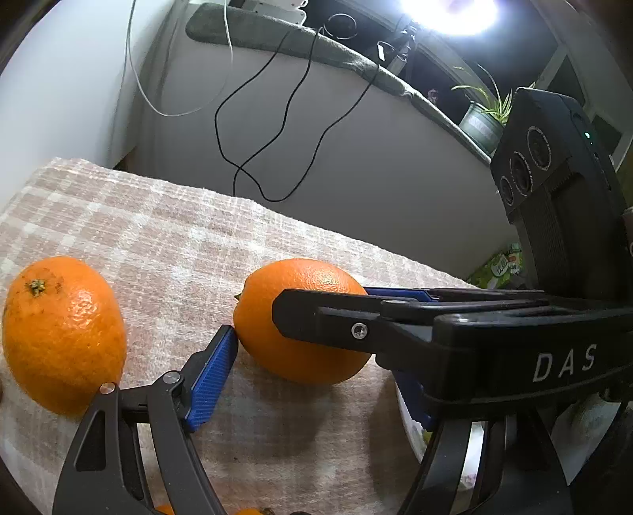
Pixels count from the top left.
Question: I'd like to know the distance between the spot at pixel <451, 268> and the spot at pixel <214, 186>. Use cm. Reply in plain English.
Answer: The Euclidean distance from the spot at pixel <451, 268> to the spot at pixel <214, 186> measures 82.7 centimetres.

Question: What distance is the spot at pixel <247, 458> from the camera at, in cm? Reply in plain English.
Answer: The estimated depth of the spot at pixel <247, 458> from the camera is 9.4 centimetres.

Question: So how much further back is the spot at pixel <451, 268> than the spot at pixel <159, 243>, then, in cm? Reply in plain English.
Answer: The depth gap between the spot at pixel <159, 243> and the farther spot at pixel <451, 268> is 66.0 centimetres.

Question: The spot at pixel <405, 178> to the spot at pixel <246, 171>, how far, in cm? Reply in plain English.
Answer: Measured in 3D, the distance from the spot at pixel <405, 178> to the spot at pixel <246, 171> is 35.5 centimetres.

Question: Need depth of the spot at pixel <214, 186> from the camera. Use cm. Reply in plain English.
Answer: Relative to the camera, the spot at pixel <214, 186> sits at a depth of 48.1 centimetres.

Question: Find the depth of the spot at pixel <162, 79>. Use cm. Reply in plain English.
Answer: Along the camera's viewing axis, the spot at pixel <162, 79> is 28.8 centimetres out.

Question: How far does the camera sit from the spot at pixel <405, 178>, in cm? Reply in plain English.
Answer: The spot at pixel <405, 178> appears at a camera distance of 51.3 centimetres.

